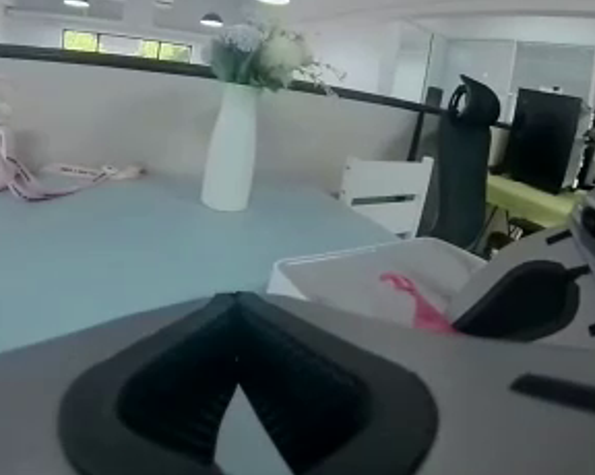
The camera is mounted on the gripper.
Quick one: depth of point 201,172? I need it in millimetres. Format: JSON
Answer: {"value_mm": 721}
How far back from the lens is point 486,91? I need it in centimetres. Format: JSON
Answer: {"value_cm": 102.6}
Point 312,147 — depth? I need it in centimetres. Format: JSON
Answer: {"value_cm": 86.2}
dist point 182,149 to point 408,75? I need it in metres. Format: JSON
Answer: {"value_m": 4.545}
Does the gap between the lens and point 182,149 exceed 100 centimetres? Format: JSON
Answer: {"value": false}
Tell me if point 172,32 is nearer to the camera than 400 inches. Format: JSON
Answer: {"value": true}
